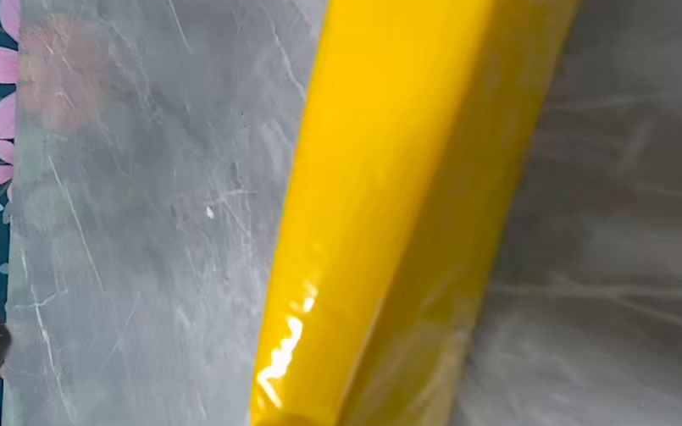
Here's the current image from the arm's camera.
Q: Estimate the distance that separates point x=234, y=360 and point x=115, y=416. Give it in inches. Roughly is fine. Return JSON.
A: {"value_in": 5}
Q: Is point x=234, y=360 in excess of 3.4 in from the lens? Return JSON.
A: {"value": true}
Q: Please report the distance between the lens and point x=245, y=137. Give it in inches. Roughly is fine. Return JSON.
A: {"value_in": 8}
